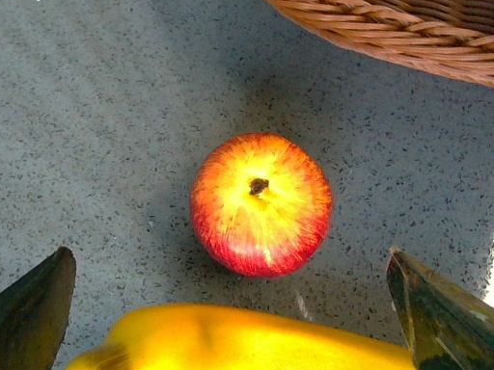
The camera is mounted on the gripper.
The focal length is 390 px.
Could you tell me the side and height adjustment to line the gripper up with the brown woven wicker basket @ (x=455, y=36)? (Unit: cm) Answer in a sentence. Answer: Pointing the fingers straight at the brown woven wicker basket @ (x=455, y=36) calls for a shift of 11.3 centimeters right and 3.9 centimeters up.
Where along the depth axis is the brown woven wicker basket @ (x=455, y=36), counting from the camera? (Unit: cm) Answer in a sentence. Answer: From the lens, the brown woven wicker basket @ (x=455, y=36) is about 17.6 centimeters away.
